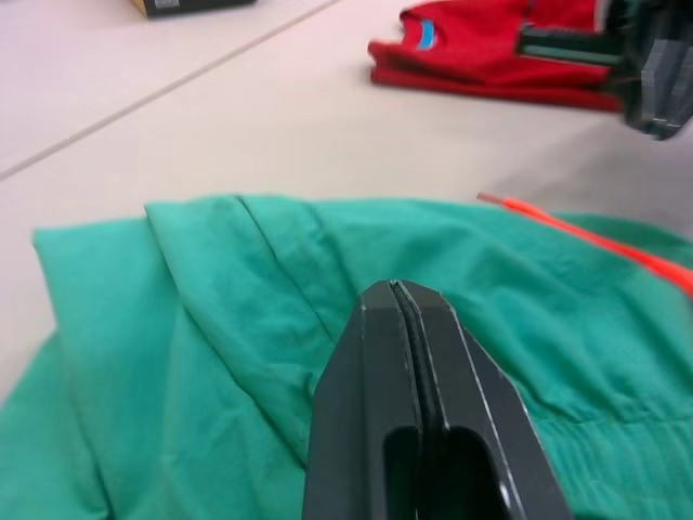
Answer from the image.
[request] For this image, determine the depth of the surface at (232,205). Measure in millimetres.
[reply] Around 139 millimetres.
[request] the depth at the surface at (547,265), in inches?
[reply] Around 5.5 inches.
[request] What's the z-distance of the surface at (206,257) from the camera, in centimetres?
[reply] Around 12.6 centimetres.
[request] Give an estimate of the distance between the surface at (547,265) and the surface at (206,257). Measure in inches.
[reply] Around 4.3 inches.
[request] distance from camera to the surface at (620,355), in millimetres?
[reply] Around 119 millimetres.
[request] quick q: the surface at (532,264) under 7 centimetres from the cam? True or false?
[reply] False.
